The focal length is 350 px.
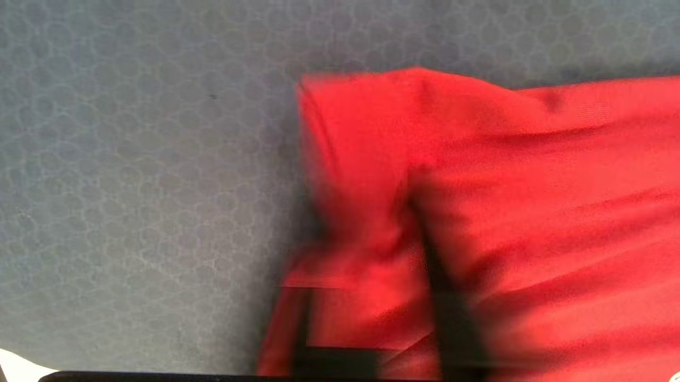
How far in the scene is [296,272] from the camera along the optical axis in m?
0.133

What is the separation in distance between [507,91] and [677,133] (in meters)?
0.065

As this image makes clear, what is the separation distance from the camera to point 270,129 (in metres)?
0.119

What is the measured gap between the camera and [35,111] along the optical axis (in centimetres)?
11.4

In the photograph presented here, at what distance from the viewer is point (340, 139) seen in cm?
10.7

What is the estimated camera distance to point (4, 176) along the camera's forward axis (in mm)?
123

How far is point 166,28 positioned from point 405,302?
0.123 meters

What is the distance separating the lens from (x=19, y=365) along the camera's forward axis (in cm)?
15.2

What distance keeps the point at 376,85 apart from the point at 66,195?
11.8 centimetres

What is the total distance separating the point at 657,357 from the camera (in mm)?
152

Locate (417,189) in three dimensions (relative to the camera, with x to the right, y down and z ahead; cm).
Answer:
(2.6, -0.3, 11.6)

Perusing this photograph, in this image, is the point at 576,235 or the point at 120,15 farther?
the point at 576,235

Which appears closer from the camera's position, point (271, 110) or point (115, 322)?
point (271, 110)

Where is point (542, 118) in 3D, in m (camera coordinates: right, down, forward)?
(0.065, -0.025, 0.110)

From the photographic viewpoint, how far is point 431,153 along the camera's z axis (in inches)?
4.41

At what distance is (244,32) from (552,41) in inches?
4.11

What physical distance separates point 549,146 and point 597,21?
0.158 feet

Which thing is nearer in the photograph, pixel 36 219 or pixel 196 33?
pixel 196 33

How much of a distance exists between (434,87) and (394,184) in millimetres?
33

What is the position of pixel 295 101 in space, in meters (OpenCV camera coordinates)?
(-0.015, -0.033, 0.117)

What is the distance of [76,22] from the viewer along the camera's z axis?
105mm
